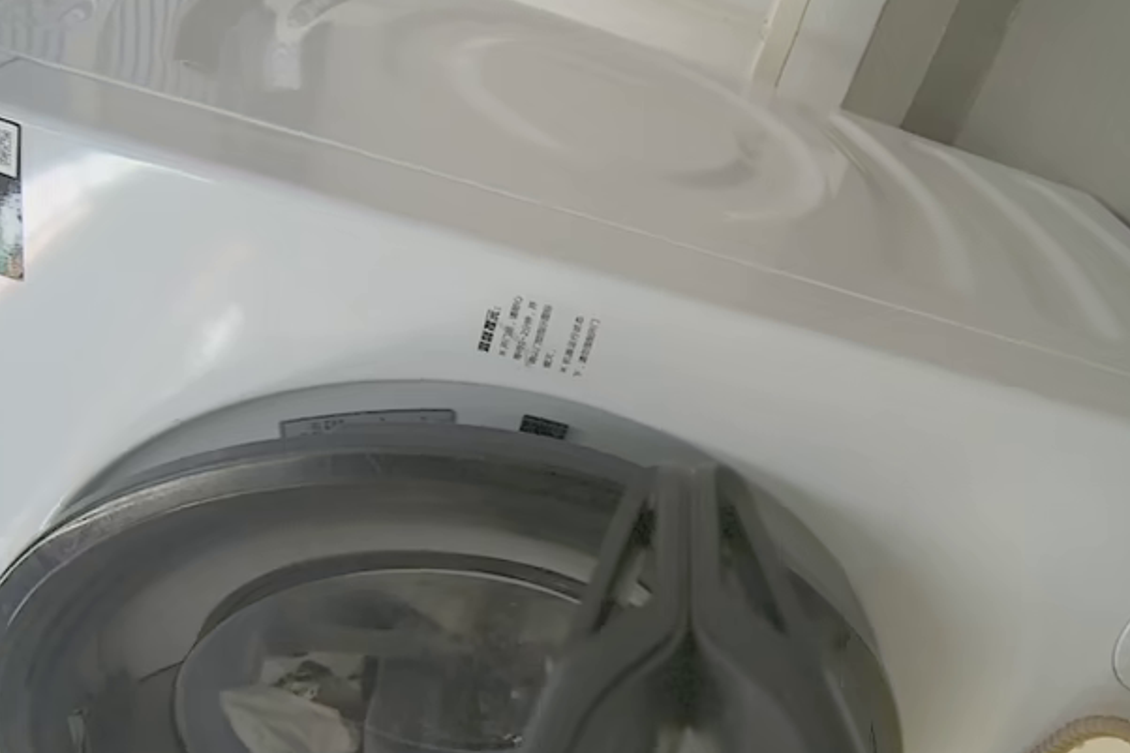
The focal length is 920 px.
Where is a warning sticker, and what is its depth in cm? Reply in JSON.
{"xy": [532, 335], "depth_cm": 37.6}
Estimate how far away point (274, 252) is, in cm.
35.4
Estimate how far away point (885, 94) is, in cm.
109.8
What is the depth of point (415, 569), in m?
0.42
